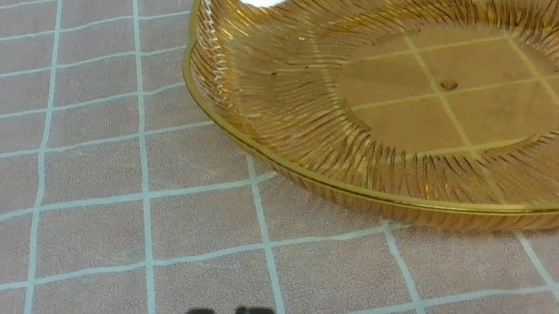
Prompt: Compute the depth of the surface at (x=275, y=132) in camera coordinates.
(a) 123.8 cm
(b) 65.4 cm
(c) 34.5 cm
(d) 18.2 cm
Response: c

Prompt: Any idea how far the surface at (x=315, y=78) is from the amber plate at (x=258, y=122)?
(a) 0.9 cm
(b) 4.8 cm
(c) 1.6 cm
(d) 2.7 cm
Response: b

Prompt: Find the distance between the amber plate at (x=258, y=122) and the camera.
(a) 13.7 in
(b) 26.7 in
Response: a

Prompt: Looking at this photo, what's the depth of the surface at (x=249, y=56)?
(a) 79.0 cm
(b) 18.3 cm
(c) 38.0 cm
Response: c

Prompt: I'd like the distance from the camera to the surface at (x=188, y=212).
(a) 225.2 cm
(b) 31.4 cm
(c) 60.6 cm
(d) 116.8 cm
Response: b

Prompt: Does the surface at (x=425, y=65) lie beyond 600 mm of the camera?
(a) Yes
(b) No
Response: b

